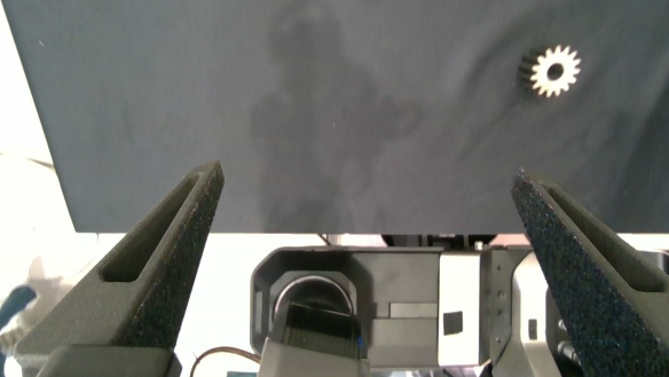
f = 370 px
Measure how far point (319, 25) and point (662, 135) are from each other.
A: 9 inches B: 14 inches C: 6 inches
B
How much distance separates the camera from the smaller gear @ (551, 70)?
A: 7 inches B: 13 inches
B
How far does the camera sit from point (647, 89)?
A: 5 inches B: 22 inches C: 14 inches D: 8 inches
C
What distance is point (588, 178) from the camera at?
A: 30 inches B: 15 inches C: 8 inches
B
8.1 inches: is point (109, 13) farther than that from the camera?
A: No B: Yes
B
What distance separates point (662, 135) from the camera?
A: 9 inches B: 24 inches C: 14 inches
C
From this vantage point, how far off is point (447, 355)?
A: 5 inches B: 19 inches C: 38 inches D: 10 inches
B
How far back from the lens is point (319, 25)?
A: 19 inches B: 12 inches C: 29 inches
B
